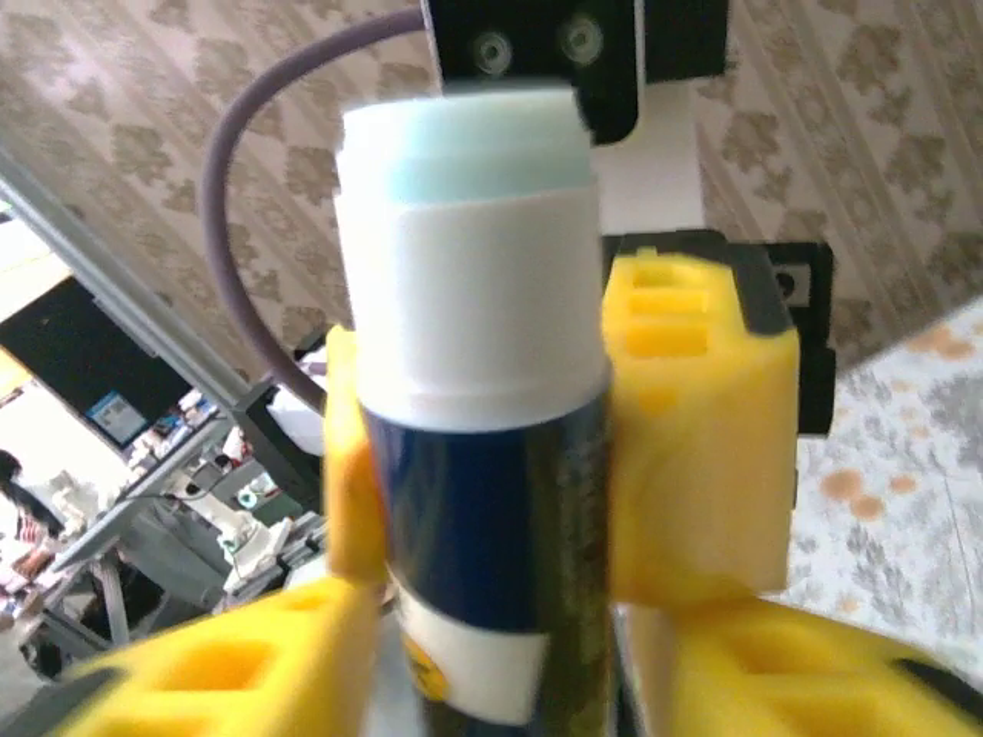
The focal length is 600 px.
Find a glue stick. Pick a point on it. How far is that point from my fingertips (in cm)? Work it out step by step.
Where the fingertips would meet: pixel (503, 596), depth: about 9.3 cm
Glue stick: pixel (466, 203), depth: about 4.5 cm
Ahead = object depth - fingertip depth = 4.5 - 9.3 = -4.8 cm
Right of the fingertips: about -0.3 cm
Down from the fingertips: about -4.8 cm
Distance = sqrt(ahead^2 + right^2 + down^2) = sqrt((-4.8)^2 + (-0.3)^2 + (-4.8)^2) = 6.8 cm
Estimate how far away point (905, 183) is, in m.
0.69
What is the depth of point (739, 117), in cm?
66.4
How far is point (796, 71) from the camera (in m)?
0.64
